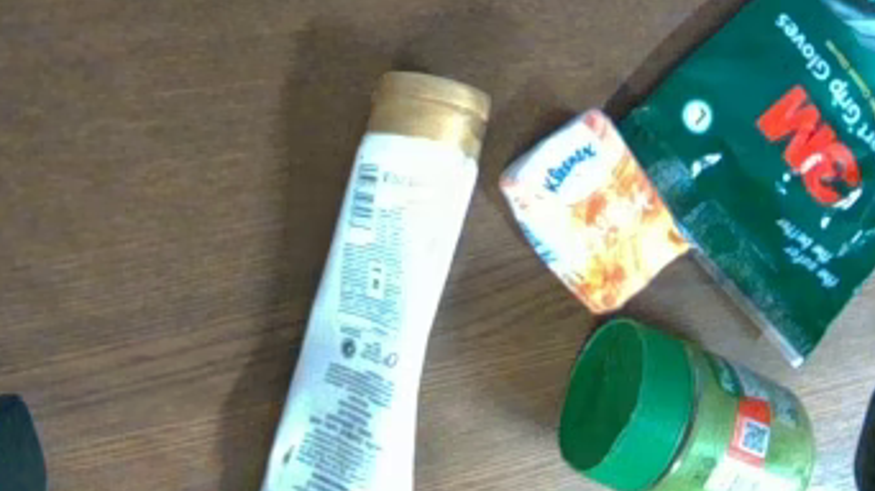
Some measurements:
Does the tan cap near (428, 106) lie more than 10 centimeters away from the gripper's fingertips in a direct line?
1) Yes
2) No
1) Yes
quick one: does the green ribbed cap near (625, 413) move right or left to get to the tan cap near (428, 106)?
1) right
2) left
2) left
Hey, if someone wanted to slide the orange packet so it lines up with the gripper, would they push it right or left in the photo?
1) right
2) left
2) left
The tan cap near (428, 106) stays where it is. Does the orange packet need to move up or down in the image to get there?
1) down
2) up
2) up
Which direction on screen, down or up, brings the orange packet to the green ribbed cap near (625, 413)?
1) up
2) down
2) down
